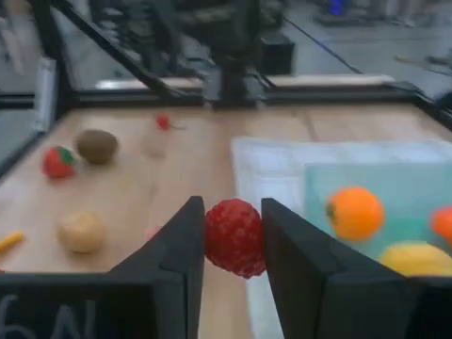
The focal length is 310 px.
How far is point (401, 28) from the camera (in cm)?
435.5
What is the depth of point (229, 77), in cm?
60.2
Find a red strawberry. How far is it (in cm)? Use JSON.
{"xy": [234, 238], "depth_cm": 9.9}
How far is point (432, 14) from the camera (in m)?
4.50
